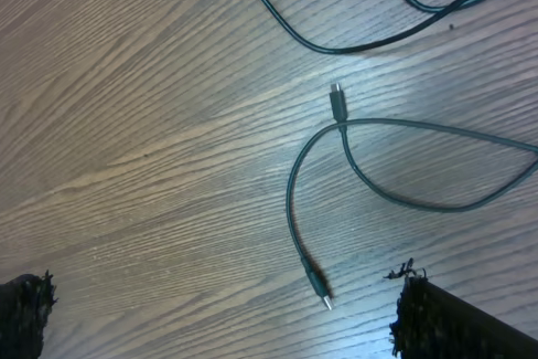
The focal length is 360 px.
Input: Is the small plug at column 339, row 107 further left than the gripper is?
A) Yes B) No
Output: B
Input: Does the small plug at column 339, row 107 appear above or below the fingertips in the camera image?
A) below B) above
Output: B
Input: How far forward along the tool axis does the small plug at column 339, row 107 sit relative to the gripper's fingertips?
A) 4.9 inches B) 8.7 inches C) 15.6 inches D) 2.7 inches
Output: B
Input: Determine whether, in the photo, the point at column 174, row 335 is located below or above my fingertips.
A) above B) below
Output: B
